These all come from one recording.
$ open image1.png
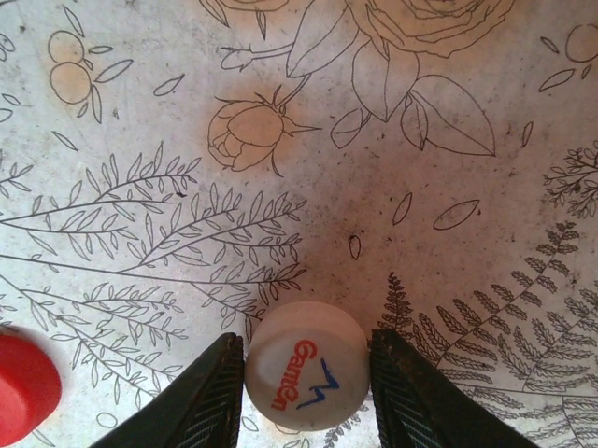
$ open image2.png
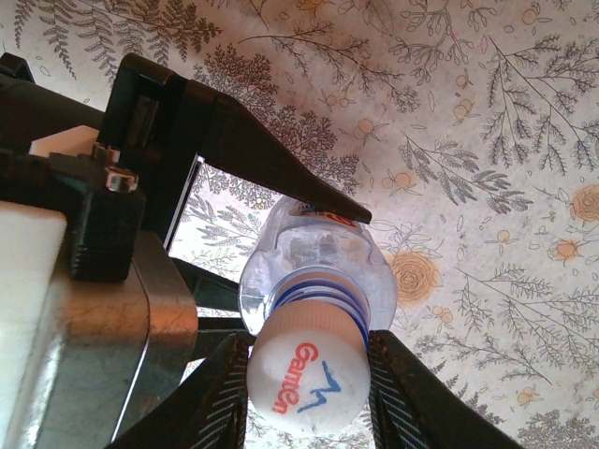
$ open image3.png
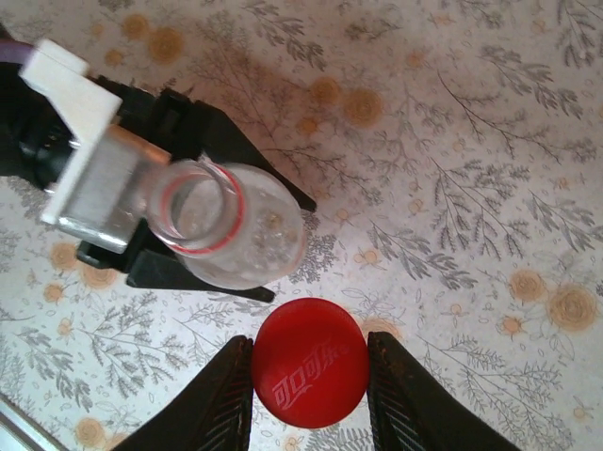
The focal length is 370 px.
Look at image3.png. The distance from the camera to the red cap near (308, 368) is nine centimetres.
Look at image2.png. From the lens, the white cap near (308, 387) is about nine centimetres away.
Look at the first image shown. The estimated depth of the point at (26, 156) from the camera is nine centimetres.
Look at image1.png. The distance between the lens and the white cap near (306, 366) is nine centimetres.
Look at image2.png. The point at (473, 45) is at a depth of twenty-four centimetres.
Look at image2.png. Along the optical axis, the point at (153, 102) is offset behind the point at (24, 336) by six centimetres.
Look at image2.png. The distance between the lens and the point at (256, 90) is twenty-six centimetres.
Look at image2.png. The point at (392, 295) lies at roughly thirteen centimetres from the camera.
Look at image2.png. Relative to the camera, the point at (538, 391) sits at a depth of thirty-one centimetres.
